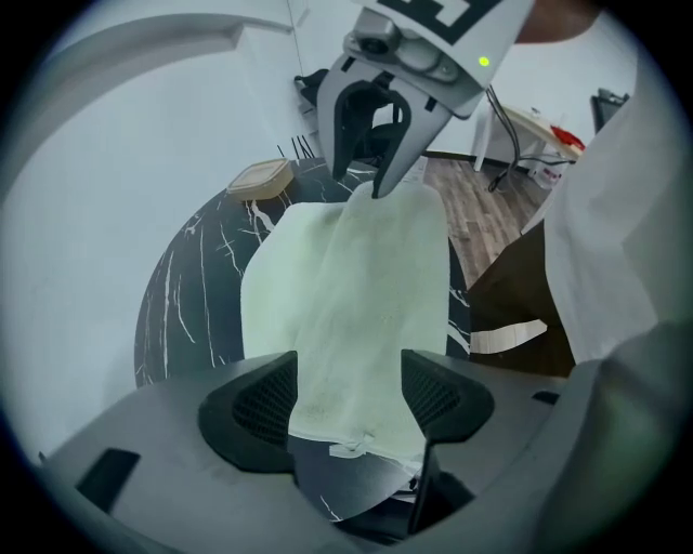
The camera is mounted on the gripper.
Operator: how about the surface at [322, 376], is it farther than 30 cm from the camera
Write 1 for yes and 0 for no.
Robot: 0
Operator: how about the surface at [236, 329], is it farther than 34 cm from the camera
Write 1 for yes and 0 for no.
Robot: 0
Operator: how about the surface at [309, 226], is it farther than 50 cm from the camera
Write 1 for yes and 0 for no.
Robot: 0
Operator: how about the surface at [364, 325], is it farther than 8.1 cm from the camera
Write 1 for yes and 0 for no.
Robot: 1
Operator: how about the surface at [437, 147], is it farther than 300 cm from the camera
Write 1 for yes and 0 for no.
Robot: 0
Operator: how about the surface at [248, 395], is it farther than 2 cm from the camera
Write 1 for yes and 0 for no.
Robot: 1
